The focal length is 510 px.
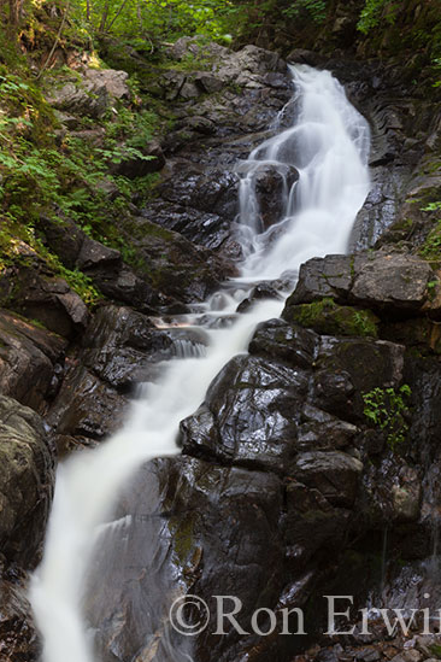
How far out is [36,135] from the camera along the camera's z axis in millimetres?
7547

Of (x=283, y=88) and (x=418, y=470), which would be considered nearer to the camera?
(x=418, y=470)

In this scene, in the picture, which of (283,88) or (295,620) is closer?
(295,620)

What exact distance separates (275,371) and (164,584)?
2171 millimetres

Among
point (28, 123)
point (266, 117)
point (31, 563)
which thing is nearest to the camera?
point (31, 563)

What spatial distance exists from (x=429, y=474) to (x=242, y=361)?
7.21 feet

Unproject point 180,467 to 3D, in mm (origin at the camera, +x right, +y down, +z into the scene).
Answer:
(-364, 1224, 4602)

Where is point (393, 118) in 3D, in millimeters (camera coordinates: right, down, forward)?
(3798, -4663, 10985)

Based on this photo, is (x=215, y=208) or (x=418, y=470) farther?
(x=215, y=208)

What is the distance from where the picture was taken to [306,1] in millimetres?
14977

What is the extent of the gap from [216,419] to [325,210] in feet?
20.6

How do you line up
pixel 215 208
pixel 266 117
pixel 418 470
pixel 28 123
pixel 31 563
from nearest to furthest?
pixel 31 563
pixel 418 470
pixel 28 123
pixel 215 208
pixel 266 117

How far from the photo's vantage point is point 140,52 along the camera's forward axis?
13284mm

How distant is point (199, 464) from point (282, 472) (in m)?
0.75

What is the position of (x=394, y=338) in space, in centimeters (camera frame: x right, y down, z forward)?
(192, 8, 560)

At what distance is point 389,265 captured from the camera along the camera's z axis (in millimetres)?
5747

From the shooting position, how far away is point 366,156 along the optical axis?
35.3 feet

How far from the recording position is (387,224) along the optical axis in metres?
8.66

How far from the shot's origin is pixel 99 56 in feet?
39.2

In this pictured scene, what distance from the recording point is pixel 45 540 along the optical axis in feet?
13.6

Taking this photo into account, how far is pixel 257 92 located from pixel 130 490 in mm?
11185

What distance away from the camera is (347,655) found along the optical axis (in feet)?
14.3

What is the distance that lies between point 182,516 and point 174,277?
439 centimetres
